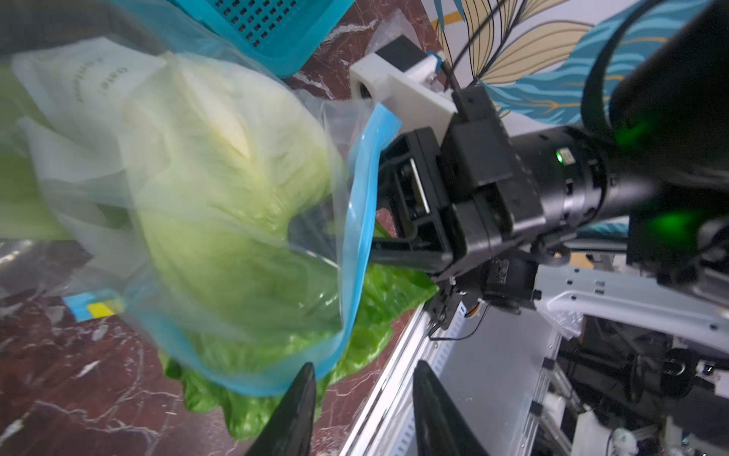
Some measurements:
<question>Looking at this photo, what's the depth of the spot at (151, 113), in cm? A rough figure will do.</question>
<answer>10 centimetres from the camera.</answer>
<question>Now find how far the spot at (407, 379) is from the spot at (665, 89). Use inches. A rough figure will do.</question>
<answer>Straight line: 17 inches.</answer>
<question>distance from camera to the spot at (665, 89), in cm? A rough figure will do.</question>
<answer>I'd say 10 centimetres.</answer>
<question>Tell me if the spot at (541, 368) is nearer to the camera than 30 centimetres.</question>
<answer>no</answer>
